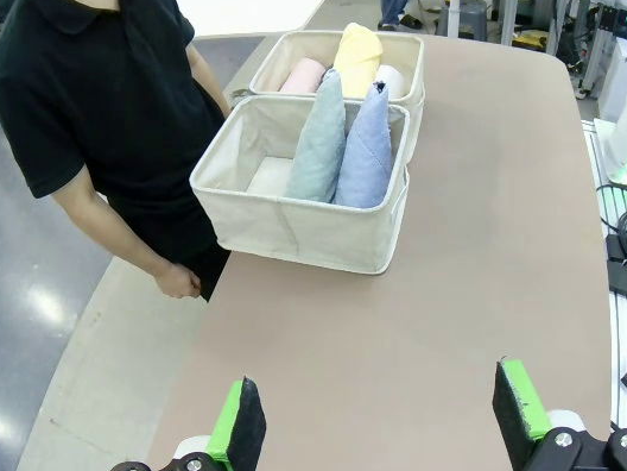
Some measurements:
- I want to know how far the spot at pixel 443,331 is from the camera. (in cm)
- 55.4 centimeters
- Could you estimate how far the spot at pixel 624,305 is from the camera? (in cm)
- 67.0 centimeters
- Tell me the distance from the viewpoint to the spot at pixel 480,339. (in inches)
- 21.2 inches
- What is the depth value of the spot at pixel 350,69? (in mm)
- 707 millimeters
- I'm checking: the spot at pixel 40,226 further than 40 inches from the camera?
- Yep
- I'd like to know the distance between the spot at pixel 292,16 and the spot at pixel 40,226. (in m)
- 1.840 meters
